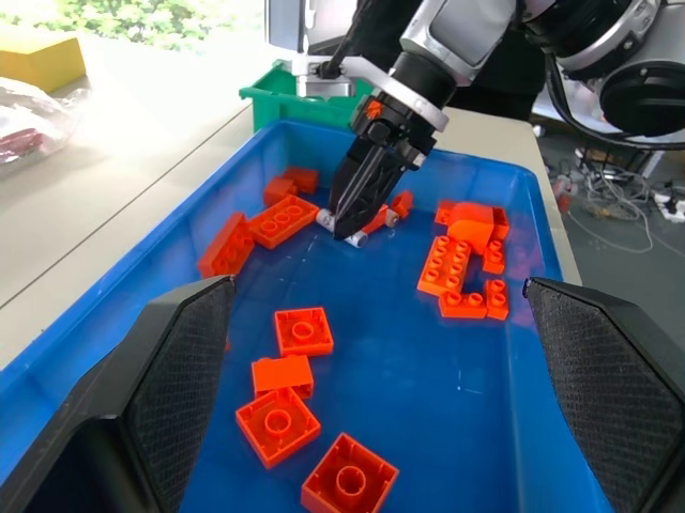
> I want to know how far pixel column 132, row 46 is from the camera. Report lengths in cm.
66.7 cm
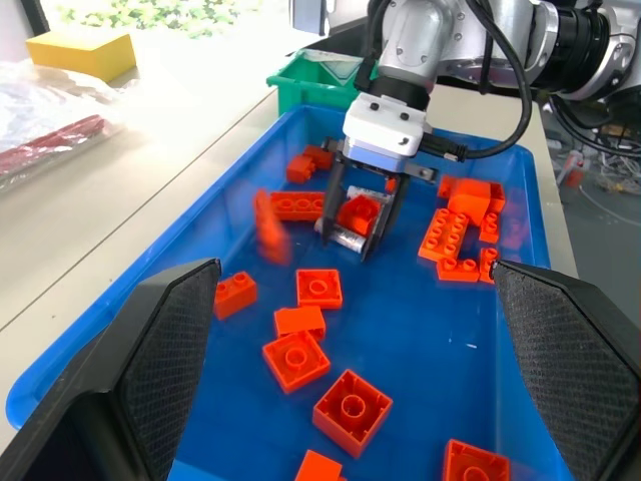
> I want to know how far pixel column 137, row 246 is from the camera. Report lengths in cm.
31.5 cm
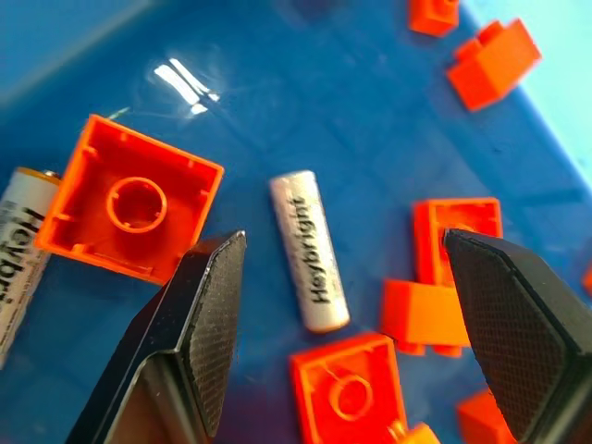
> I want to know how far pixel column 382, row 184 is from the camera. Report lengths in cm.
15.0 cm
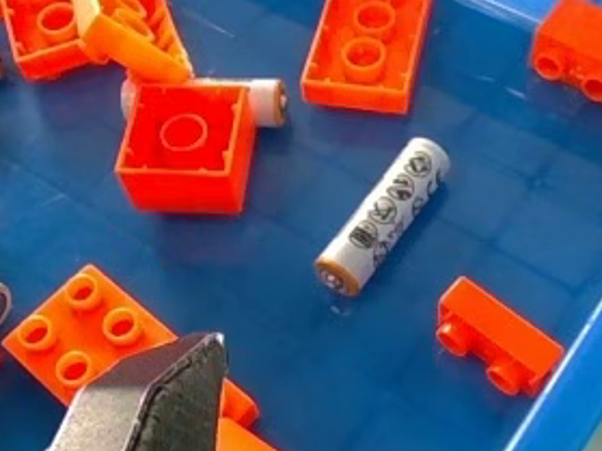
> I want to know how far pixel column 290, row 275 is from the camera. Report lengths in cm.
23.0 cm
